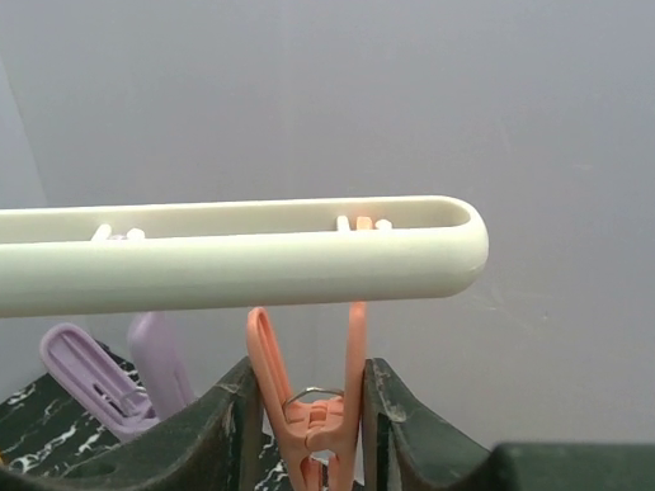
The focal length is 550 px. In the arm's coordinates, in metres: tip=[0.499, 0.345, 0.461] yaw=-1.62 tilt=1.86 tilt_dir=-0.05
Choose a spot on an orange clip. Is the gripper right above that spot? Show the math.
Orange clip: pixel (314, 428)
Going straight down, the gripper lands at: (311, 368)
Gap right in the picture ~ 0.001 m
Gap up in the picture ~ -0.014 m
Picture right, in the arm's axes = (cos(yaw), sin(yaw)) = (cos(-1.62), sin(-1.62)) = (-0.049, -0.999)
Picture up, in the arm's axes = (-sin(yaw), cos(yaw)) = (0.999, -0.049)
Move = gap right * picture right + gap up * picture up = 0.001 * (-0.049, -0.999) + (-0.014) * (0.999, -0.049) = (-0.014, 0.000) m
Goal = tip + move = (0.499, 0.345) + (-0.014, 0.000) = (0.485, 0.345) m
Length of the move = sqrt((-0.014)**2 + 0.000**2) = 0.014 m
Lined up (within 0.02 m)? 0.014 < 0.02, so yes
